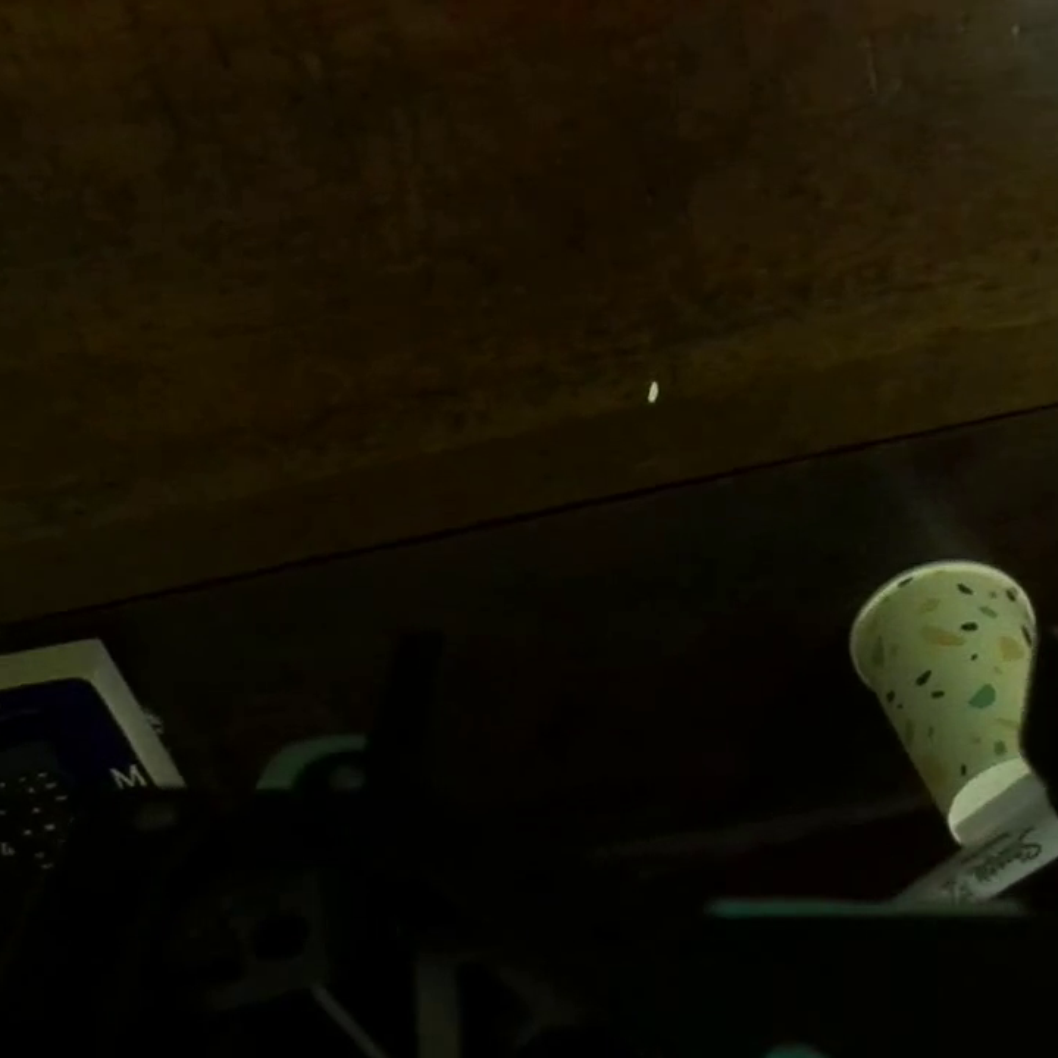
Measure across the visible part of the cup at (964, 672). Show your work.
Real span ≈ 11.5 cm
Edges: (905, 572), (1038, 795)
Span in pixels = sqrt((1038 - 905)^2 + (795 - 572)^2) = 260 px
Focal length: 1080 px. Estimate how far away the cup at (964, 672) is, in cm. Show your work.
Depth = focal length * real span / span in pixels = 1080 * 11.5 / 260 = 47.8 cm
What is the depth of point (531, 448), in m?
0.466
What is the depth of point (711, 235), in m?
0.423
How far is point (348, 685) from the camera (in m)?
0.539
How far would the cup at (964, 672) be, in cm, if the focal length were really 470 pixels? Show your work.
Depth = focal length * real span / span in pixels = 470 * 11.5 / 260 = 20.8 cm
